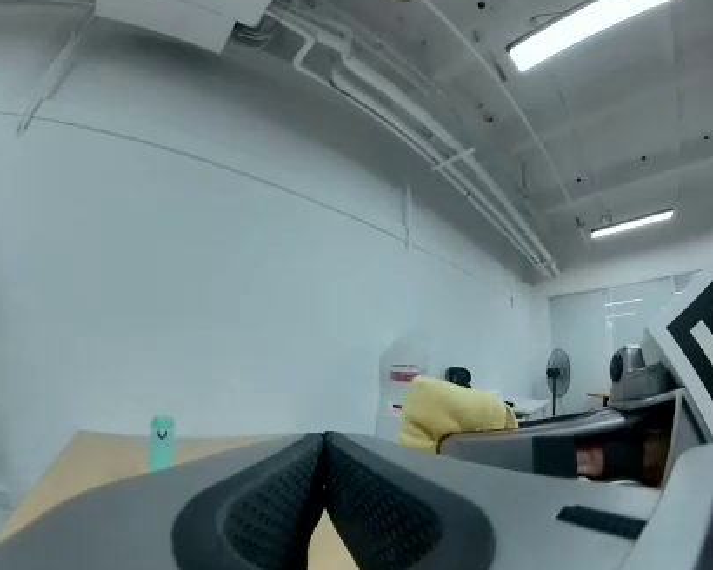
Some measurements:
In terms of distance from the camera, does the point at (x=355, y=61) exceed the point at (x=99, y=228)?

Yes

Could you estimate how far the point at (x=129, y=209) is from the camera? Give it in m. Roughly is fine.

Approximately 1.0 m

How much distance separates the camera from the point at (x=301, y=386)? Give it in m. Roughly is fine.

Approximately 1.4 m

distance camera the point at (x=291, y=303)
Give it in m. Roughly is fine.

Approximately 1.5 m

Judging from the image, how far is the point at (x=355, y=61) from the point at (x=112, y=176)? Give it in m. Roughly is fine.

Approximately 1.6 m

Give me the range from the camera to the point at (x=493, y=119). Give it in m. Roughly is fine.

Approximately 3.0 m

